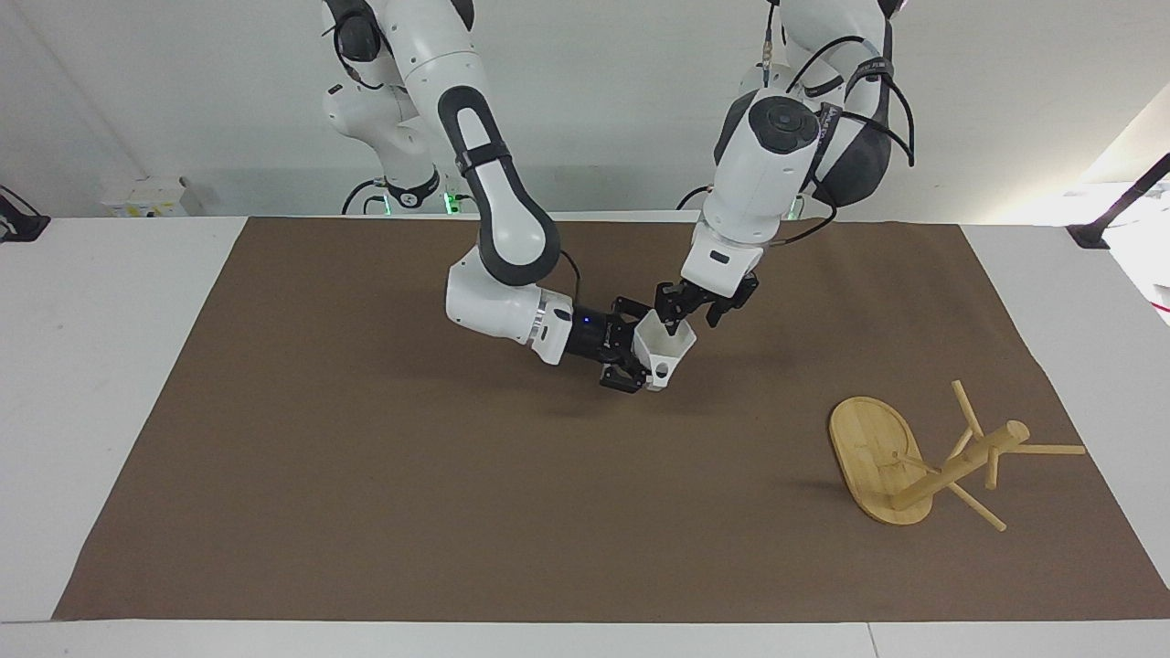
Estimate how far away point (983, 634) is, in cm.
78.1
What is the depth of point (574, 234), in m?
1.22
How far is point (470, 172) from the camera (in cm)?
68.9
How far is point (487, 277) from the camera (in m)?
0.78
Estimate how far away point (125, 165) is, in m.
1.81
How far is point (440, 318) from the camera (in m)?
1.08
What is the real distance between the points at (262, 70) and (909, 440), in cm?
182.9
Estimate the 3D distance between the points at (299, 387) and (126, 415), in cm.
27.6
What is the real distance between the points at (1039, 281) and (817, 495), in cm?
74.4
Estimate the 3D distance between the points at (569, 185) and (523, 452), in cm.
125.1
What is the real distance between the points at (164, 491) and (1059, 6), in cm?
231.8
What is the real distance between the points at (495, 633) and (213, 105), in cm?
169.9
